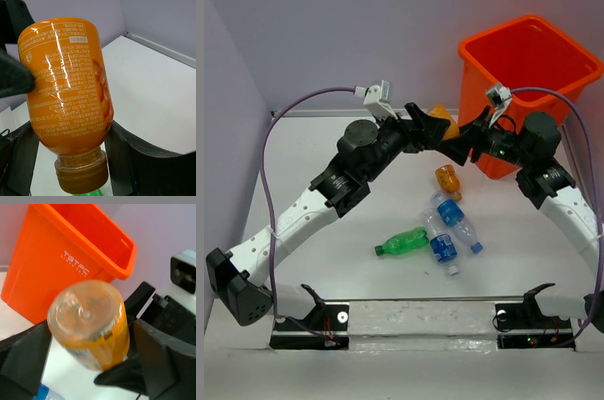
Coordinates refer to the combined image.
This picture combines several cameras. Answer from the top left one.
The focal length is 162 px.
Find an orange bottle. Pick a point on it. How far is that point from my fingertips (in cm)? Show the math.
Where the fingertips would meet: at (72, 120), depth ≈ 14.9 cm
Orange bottle: at (65, 81), depth ≈ 9.8 cm
Forward = object depth - fingertip depth = 9.8 - 14.9 = -5.1 cm
Right of the fingertips ≈ -0.3 cm
Down from the fingertips ≈ -3.0 cm
Straight-line distance = √(forward² + right² + down²) = √((-5.1)² + (-0.3)² + (-3.0)²) = 5.9 cm
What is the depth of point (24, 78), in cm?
8.9
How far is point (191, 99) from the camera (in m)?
0.493
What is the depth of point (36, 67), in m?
0.102
